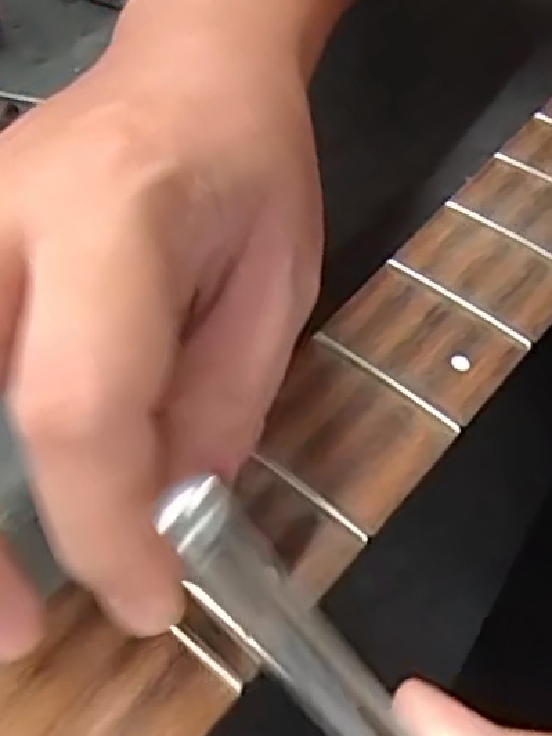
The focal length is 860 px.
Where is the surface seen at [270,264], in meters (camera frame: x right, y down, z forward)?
(-0.001, -0.023, 0.187)

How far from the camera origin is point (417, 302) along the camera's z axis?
24.7 cm

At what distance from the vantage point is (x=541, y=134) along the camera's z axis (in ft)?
1.004

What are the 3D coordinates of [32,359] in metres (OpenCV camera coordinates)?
(-0.040, -0.002, 0.139)

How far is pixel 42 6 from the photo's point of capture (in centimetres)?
42.9

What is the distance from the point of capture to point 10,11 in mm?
419

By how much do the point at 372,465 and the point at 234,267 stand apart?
0.197 feet

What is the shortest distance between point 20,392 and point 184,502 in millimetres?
34

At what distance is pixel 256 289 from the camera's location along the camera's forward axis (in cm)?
18.5

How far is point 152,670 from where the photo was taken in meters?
0.174

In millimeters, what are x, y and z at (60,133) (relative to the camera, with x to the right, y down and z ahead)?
(-44, -48, 169)

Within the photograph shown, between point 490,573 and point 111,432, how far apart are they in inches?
5.84

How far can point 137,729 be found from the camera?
0.167m

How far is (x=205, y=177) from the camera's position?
16.5 cm

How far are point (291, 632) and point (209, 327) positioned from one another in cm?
6.1

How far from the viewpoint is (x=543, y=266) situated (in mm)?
263
